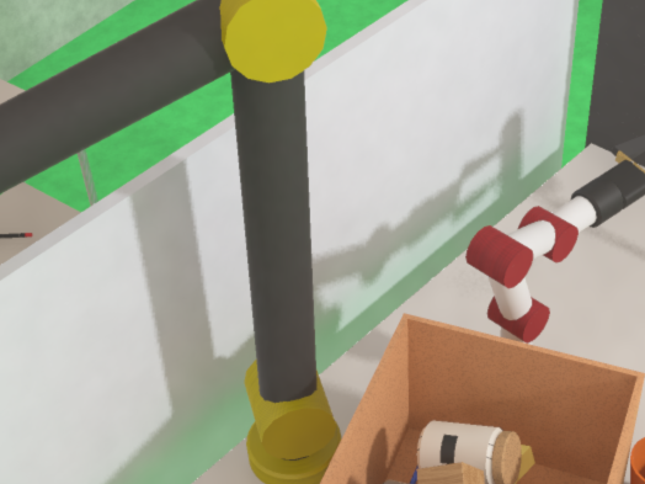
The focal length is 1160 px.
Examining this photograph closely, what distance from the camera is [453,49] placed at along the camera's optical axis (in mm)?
1695

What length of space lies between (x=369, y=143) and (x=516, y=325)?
34.0 centimetres

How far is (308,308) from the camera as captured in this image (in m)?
1.360

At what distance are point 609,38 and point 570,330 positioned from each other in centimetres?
50.3

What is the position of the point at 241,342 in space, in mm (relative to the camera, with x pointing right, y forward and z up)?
(-113, 1615, -141)

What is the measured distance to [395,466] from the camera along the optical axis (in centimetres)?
154.9

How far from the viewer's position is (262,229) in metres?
1.260

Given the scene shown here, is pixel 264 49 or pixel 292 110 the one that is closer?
pixel 264 49

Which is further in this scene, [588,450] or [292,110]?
[588,450]

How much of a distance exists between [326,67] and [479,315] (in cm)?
48.5

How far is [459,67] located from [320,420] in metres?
0.592

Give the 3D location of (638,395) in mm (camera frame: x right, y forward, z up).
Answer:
(364, 1337, -177)

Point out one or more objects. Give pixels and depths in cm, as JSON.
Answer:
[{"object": "jar", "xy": [473, 450], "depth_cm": 134.0}]

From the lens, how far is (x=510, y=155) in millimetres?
1978

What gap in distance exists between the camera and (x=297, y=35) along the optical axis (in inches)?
42.69

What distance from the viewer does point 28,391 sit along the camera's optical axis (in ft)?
4.363

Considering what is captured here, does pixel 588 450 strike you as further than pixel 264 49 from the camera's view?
Yes

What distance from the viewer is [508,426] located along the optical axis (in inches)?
59.44
